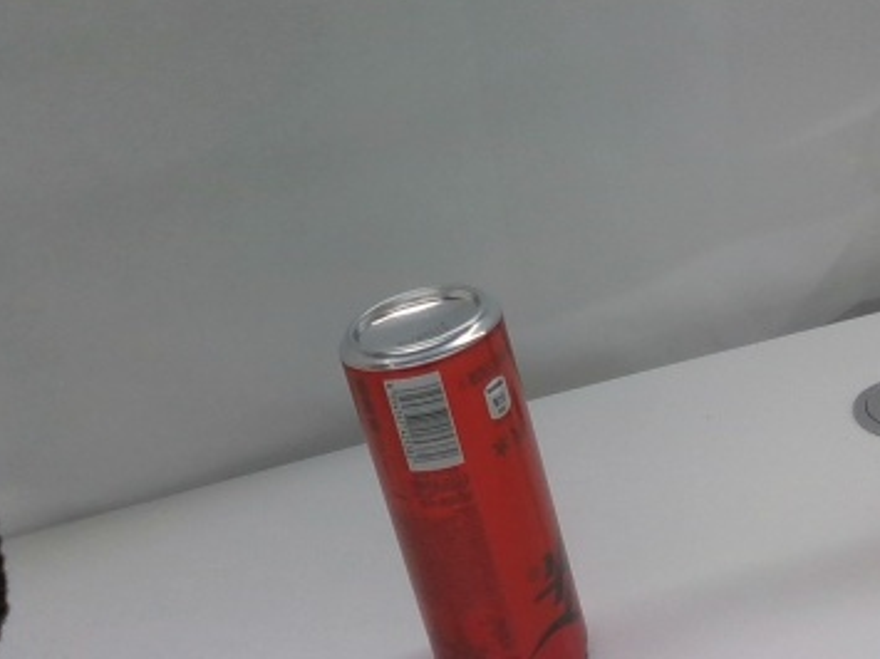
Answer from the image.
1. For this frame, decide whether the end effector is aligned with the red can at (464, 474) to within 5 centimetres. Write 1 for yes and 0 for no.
0
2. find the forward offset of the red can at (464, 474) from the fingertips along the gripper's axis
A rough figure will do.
The red can at (464, 474) is 20 centimetres ahead.
